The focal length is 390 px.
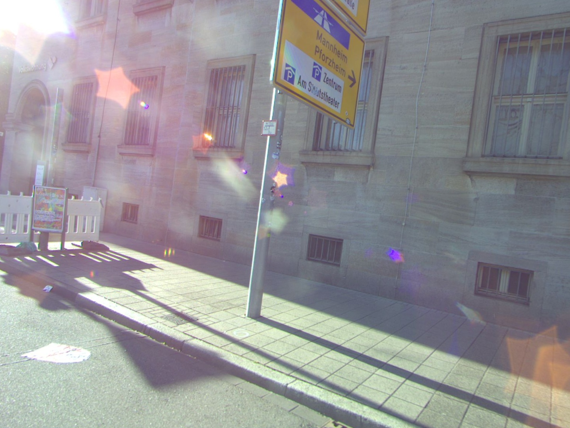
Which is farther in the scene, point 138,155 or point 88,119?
point 88,119

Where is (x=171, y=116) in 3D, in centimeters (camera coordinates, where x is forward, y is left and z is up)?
(1104, 309, 257)

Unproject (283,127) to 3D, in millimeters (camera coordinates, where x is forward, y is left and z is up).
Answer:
(5200, 18, 1101)

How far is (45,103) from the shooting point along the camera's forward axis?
15.3m

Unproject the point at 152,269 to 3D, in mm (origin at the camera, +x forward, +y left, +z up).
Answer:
(7659, 2519, -1016)

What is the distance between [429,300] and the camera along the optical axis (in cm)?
651

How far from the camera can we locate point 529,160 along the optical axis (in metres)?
6.01

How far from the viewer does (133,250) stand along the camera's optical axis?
31.6 ft

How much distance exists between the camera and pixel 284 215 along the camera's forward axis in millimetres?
8492

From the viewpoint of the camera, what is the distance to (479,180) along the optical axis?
6195mm

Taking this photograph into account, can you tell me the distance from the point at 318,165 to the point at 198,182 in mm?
3679

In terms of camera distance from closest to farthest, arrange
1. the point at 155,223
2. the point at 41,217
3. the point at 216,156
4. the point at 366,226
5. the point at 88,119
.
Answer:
the point at 366,226 < the point at 41,217 < the point at 216,156 < the point at 155,223 < the point at 88,119

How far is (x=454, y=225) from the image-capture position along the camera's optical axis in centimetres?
636

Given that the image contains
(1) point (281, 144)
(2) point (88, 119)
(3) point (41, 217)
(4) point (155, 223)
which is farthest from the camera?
(2) point (88, 119)

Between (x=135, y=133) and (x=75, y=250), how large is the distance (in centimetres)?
435

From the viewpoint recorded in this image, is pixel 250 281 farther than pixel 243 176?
No

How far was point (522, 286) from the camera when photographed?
19.2ft

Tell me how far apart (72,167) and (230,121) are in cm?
705

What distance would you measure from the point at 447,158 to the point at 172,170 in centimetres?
728

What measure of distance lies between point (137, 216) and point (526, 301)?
33.5 feet

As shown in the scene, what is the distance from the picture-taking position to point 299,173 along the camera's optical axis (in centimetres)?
836

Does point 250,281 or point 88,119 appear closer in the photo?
point 250,281

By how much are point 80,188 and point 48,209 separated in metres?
5.71
